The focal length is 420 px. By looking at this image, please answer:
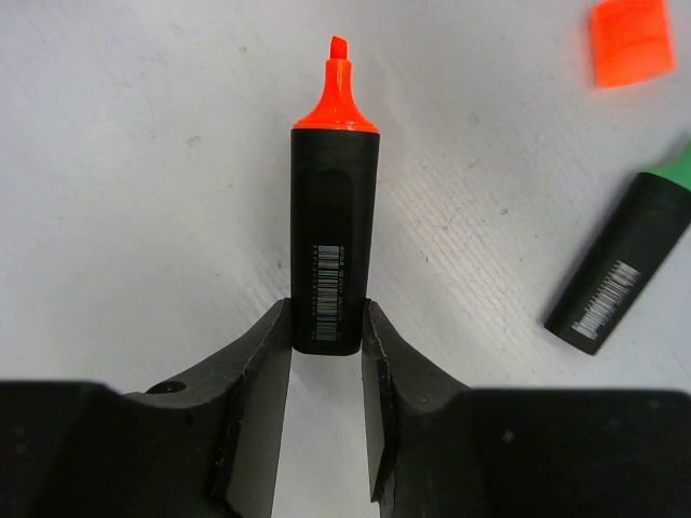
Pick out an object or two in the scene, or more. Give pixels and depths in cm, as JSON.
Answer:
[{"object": "orange-tipped marker", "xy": [335, 239], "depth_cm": 13.1}]

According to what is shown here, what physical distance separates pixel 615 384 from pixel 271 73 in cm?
20.1

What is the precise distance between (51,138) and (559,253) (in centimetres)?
23.2

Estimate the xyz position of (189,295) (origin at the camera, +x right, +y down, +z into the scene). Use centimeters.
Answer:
(-7.1, 1.4, 19.2)

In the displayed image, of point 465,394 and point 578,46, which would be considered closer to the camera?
point 465,394

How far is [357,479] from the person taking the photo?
193 millimetres

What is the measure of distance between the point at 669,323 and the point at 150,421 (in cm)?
20.8

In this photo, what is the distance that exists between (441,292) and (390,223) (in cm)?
3.7

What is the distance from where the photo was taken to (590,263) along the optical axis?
6.69 inches

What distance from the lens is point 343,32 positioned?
0.588 feet

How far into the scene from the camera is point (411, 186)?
182 mm

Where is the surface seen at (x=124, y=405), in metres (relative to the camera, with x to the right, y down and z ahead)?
(-0.021, 0.013, 0.039)

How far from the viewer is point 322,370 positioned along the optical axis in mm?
190

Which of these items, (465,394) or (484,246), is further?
(484,246)

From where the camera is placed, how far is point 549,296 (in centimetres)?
18.1

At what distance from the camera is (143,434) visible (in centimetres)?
4.2

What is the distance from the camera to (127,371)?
7.73 inches
